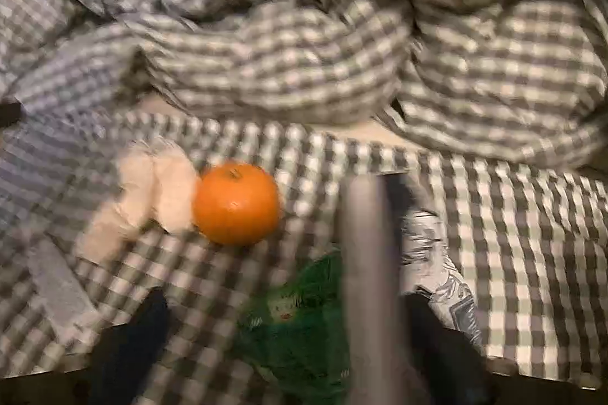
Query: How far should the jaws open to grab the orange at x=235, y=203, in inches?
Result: 2.1 inches
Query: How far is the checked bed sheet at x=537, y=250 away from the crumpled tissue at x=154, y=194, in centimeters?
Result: 25.8 centimeters
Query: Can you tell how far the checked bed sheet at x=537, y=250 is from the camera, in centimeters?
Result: 18.8 centimeters
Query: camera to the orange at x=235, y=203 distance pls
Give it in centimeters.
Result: 19.5 centimeters
